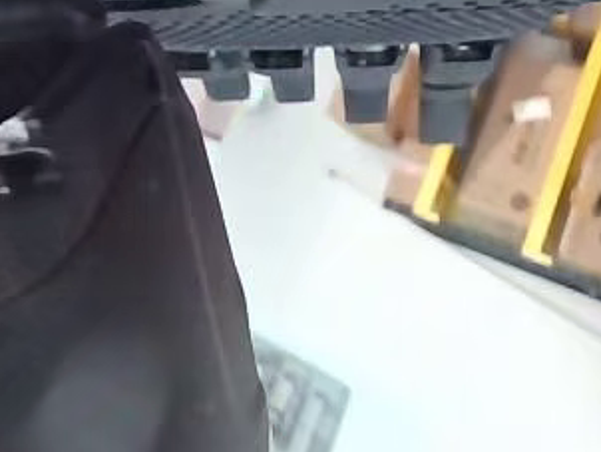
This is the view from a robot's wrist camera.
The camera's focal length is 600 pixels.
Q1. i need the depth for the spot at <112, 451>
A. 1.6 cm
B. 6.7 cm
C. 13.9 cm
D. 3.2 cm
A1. B.

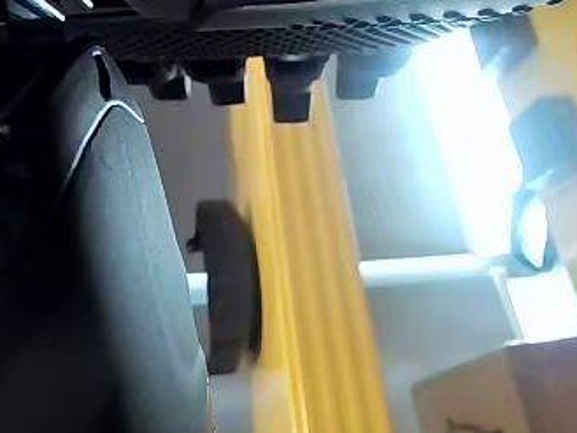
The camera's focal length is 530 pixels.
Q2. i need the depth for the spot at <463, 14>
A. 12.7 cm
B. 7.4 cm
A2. B.

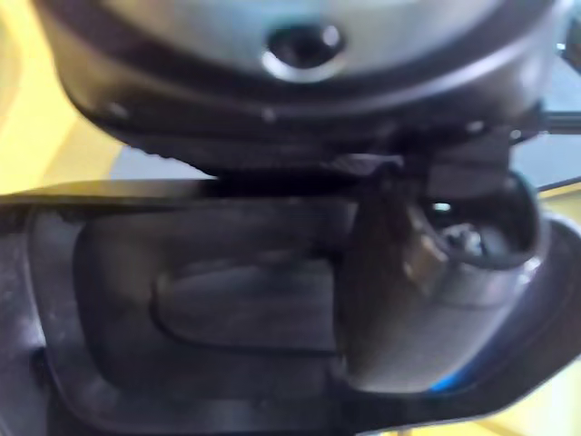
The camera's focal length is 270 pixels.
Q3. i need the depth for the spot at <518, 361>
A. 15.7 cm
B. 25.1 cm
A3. A.

